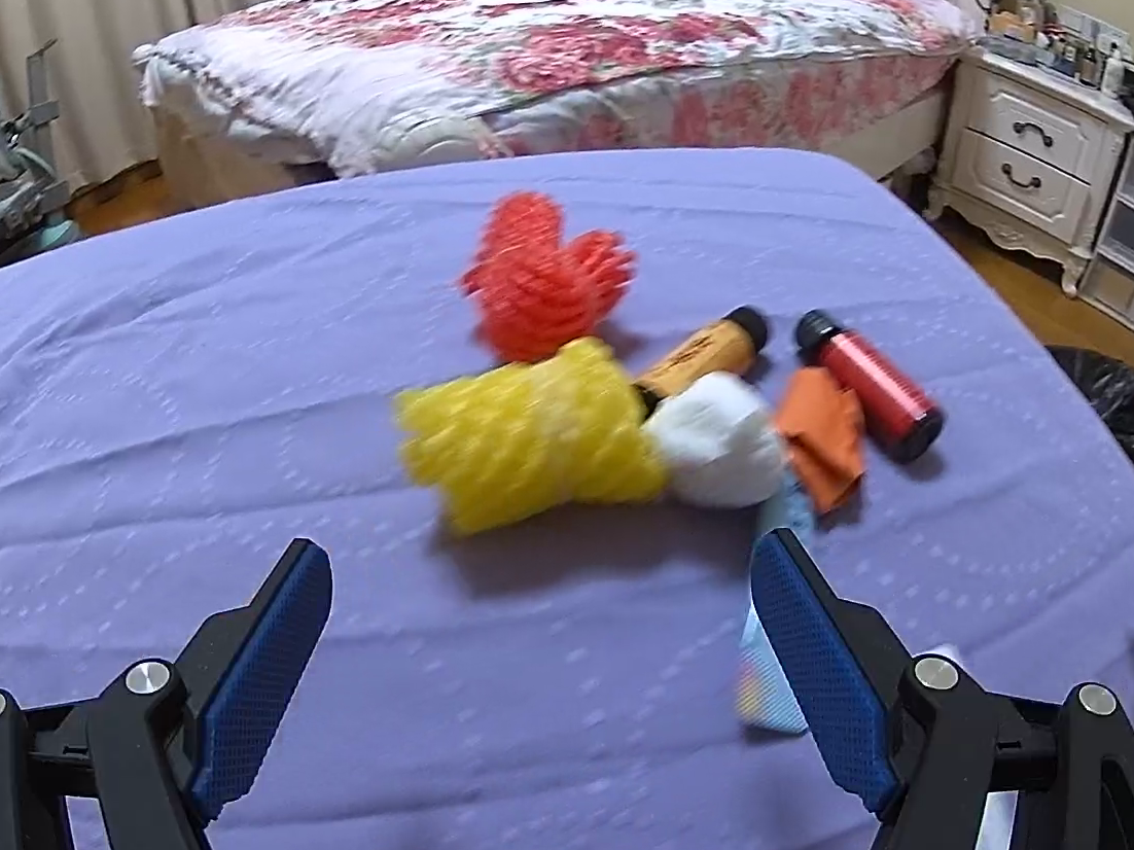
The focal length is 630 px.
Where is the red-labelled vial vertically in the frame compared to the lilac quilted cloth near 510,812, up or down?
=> up
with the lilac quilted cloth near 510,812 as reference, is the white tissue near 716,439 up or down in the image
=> up
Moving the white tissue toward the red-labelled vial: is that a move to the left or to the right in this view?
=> right
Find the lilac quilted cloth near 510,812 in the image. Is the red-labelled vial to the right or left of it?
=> right
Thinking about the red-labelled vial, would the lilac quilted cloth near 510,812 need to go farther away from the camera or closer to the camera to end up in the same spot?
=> farther
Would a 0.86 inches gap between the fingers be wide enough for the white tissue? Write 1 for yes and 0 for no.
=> 0
